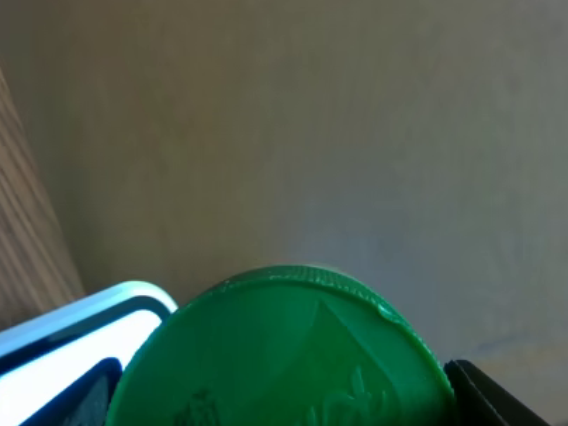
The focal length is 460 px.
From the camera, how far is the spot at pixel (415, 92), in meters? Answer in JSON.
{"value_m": 0.216}

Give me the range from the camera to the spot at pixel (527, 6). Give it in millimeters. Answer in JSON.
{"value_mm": 194}

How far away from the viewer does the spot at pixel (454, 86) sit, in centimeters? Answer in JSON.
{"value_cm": 20.8}

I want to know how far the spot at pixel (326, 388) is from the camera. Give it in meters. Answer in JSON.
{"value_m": 0.072}

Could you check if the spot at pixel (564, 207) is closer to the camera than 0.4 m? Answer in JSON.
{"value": true}

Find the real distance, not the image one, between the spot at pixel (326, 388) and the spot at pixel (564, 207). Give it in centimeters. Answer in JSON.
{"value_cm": 16.9}

